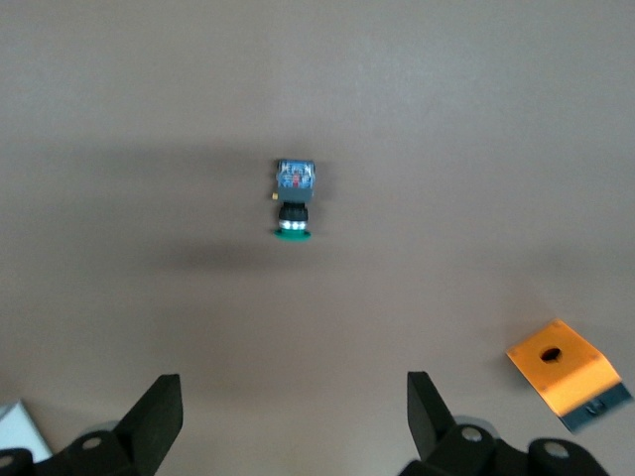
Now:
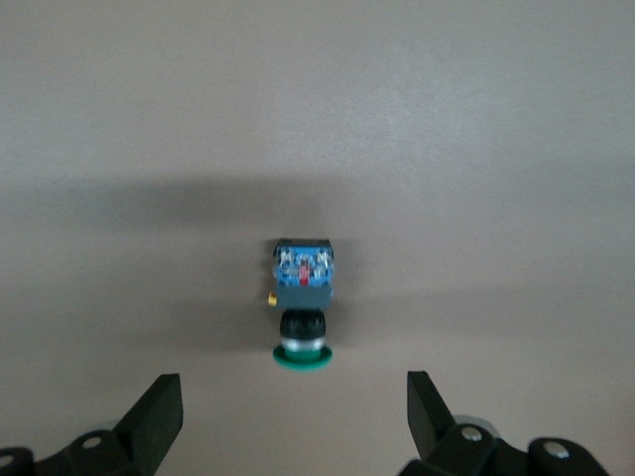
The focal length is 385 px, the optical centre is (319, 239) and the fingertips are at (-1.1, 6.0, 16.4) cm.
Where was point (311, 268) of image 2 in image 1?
[300, 176]
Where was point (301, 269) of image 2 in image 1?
[294, 176]
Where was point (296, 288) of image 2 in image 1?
[290, 188]
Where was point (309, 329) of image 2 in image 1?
[297, 214]
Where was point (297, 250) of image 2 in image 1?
[292, 164]
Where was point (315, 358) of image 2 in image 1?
[300, 234]
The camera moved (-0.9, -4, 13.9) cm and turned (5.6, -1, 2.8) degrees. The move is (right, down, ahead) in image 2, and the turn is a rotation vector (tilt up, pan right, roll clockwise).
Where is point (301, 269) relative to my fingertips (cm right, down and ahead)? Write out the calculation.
Same point in image 1: (294, 176)
Lens distortion: small
With the camera's turn undone = (294, 176) rotated by (-5.6, 1, -2.8) degrees = (299, 215)
Disparity in y = 215 - 269 = -54 px
Pixels from centre = 215 - 239 = -24 px
Depth = (focal length * move down - pixels from centre * move ahead) / disparity = (385 * (-4) - (-24) * 13.9) / (-54) = (-1540 - (-333.6)) / (-54) = -1206.4 / (-54) = 22.3 cm
Right of the camera = (x - centre x) * depth / focal length = (301 - 319) * 22.3 / 385 = -1.0 cm
Down from the camera = (y - centre y) * depth / focal length = (269 - 239) * 22.3 / 385 = 1.7 cm
From the fingertips = (right, down, depth) - fingertips = (-1.0, 1.7, 22.3) - (-1.1, 6.0, 16.4) = (0.1, -4.3, 5.9) cm
Between the fingers? no
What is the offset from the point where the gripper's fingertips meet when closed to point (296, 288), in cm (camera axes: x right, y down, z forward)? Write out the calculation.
Same point in image 1: (290, 188)
Lens distortion: small
With the camera's turn undone = (290, 188) rotated by (-5.6, 1, -2.8) degrees = (295, 227)
Disparity in y = 227 - 288 = -61 px
Pixels from centre = 227 - 239 = -12 px
Depth = (focal length * move down - pixels from centre * move ahead) / disparity = (385 * (-4) - (-12) * 13.9) / (-61) = (-1540 - (-166.8)) / (-61) = -1373.2 / (-61) = 22.5 cm
Right of the camera = (x - centre x) * depth / focal length = (296 - 319) * 22.5 / 385 = -1.3 cm
Down from the camera = (y - centre y) * depth / focal length = (288 - 239) * 22.5 / 385 = 2.9 cm
From the fingertips = (right, down, depth) - fingertips = (-1.3, 2.9, 22.5) - (-1.1, 6.0, 16.4) = (-0.2, -3.1, 6.1) cm
Between the fingers? no
